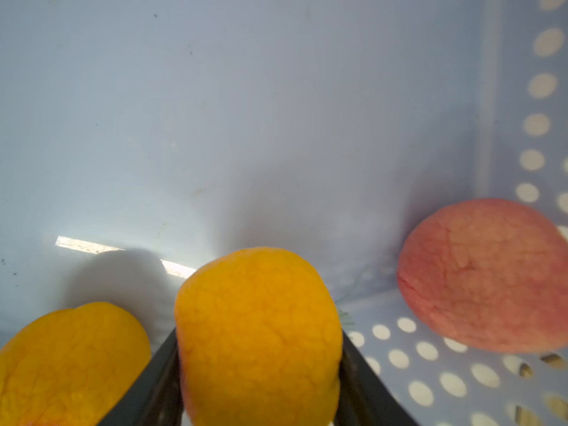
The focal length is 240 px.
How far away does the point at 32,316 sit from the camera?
11.6 cm

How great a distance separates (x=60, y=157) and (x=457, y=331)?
0.181 m

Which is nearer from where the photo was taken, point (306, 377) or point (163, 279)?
point (306, 377)

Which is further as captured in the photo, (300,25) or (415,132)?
(415,132)

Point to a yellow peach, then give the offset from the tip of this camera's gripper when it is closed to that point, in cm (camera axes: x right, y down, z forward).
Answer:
(255,294), offset (0.2, -2.3, -2.0)

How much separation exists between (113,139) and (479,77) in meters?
0.163

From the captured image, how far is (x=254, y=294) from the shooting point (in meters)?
0.076

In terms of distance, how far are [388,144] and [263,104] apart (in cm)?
6.2

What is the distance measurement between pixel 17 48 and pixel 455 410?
0.219 meters

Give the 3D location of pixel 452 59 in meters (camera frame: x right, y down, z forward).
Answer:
(0.072, -0.062, 0.111)

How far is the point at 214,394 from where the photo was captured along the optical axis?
0.224 feet

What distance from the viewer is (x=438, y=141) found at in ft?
0.404

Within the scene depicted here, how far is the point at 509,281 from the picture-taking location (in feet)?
0.311

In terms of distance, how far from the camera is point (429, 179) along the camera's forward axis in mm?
129

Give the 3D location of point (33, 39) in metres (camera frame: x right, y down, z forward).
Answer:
(-0.095, -0.061, 0.077)

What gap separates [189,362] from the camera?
0.070m

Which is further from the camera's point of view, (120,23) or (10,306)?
(10,306)

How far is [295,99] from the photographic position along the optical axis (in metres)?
0.104
